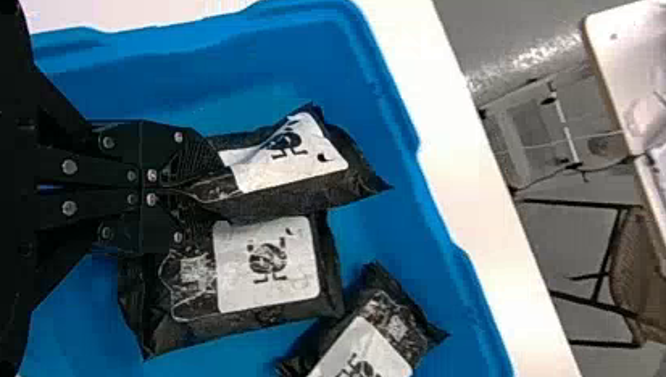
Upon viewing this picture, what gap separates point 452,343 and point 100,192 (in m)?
0.267

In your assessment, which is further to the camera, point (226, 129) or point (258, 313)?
point (226, 129)

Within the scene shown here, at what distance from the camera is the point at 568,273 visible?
1.845 metres

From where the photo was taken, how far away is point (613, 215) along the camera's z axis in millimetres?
2185

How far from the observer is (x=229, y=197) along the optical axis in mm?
177

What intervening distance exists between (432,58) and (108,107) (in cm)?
31.8

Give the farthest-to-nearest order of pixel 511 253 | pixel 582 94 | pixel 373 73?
pixel 582 94
pixel 511 253
pixel 373 73

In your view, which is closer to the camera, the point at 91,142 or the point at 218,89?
the point at 91,142

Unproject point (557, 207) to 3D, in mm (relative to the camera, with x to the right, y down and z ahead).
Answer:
(1217, 101, 1888)

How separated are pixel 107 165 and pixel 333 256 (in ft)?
0.522

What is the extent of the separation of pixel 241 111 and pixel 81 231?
0.161 meters

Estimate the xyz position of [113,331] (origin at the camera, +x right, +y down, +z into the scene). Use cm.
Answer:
(-13.4, 8.7, 21.0)

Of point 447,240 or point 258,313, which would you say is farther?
point 447,240

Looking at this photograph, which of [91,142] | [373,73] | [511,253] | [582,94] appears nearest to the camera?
[91,142]

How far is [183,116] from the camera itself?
248 mm

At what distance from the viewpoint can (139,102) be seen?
0.220 meters

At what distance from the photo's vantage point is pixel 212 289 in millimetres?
203

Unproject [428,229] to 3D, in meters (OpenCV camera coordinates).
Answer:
(0.069, 0.030, 0.255)

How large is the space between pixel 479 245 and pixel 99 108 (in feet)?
1.199

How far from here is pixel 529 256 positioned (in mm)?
424

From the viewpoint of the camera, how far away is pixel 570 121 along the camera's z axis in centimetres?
216.4

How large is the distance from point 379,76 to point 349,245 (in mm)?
138

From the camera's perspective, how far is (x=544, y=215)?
1.815 m
